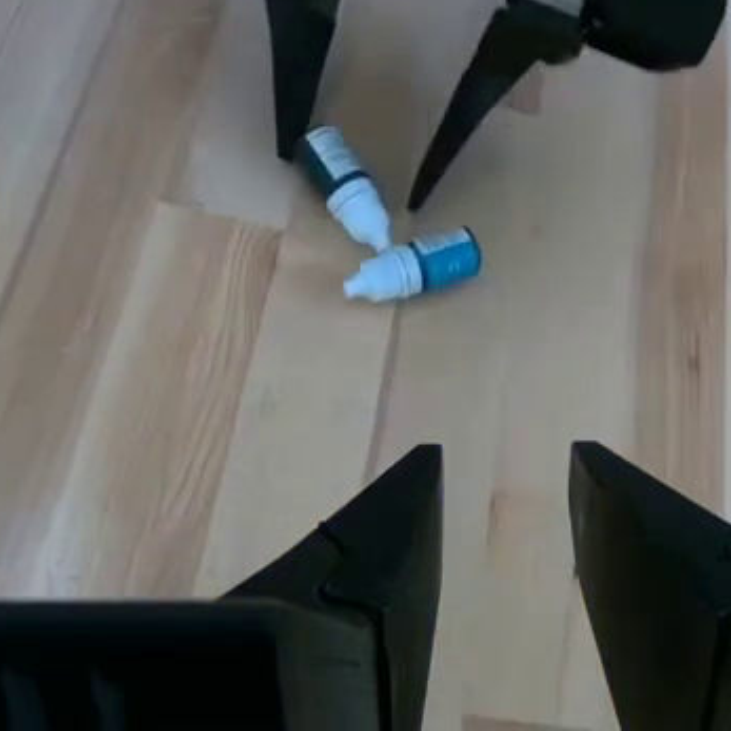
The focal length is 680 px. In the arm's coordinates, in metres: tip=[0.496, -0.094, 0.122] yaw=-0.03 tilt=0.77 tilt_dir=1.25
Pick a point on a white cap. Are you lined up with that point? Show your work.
White cap: pixel (357, 211)
Spot straight below the gripper: (381, 555)
Error right in the picture: about -0.016 m
Error up in the picture: about 0.112 m
Picture right, in the arm's axes = (cos(yaw), sin(yaw)) = (cos(-0.03), sin(-0.03)) = (1.000, -0.030)
Picture up, in the arm's axes = (-sin(yaw), cos(yaw)) = (0.030, 1.000)
Move = error right * picture right + error up * picture up = -0.016 * (1.000, -0.030) + 0.112 * (0.030, 1.000) = (-0.013, 0.112) m
Target = tip + move = (0.496, -0.094) + (-0.013, 0.112) = (0.483, 0.018) m
Distance to move = sqrt((-0.013)^2 + 0.112^2) = 0.113 m
Lined up (within 0.02 m)? 0.113 >= 0.02, so no
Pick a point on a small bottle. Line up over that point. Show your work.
Small bottle: pixel (329, 163)
Spot straight below the gripper: (381, 555)
Error right in the picture: about -0.027 m
Error up in the picture: about 0.127 m
Picture right, in the arm's axes = (cos(yaw), sin(yaw)) = (cos(-0.03), sin(-0.03)) = (1.000, -0.030)
Picture up, in the arm's axes = (-sin(yaw), cos(yaw)) = (0.030, 1.000)
Move = error right * picture right + error up * picture up = -0.027 * (1.000, -0.030) + 0.127 * (0.030, 1.000) = (-0.023, 0.128) m
Target = tip + move = (0.496, -0.094) + (-0.023, 0.128) = (0.473, 0.034) m
Distance to move = sqrt((-0.023)^2 + 0.128^2) = 0.130 m
Lined up to begin with (within 0.02 m)? 0.130 >= 0.02, so no
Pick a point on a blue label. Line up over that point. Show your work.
Blue label: pixel (447, 253)
Spot straight below the gripper: (381, 555)
Error right in the picture: about 0.015 m
Error up in the picture: about 0.098 m
Picture right, in the arm's axes = (cos(yaw), sin(yaw)) = (cos(-0.03), sin(-0.03)) = (1.000, -0.030)
Picture up, in the arm's axes = (-sin(yaw), cos(yaw)) = (0.030, 1.000)
Move = error right * picture right + error up * picture up = 0.015 * (1.000, -0.030) + 0.098 * (0.030, 1.000) = (0.018, 0.098) m
Target = tip + move = (0.496, -0.094) + (0.018, 0.098) = (0.514, 0.004) m
Distance to move = sqrt(0.018^2 + 0.098^2) = 0.100 m
Lined up to begin with (within 0.02 m)? 0.100 >= 0.02, so no
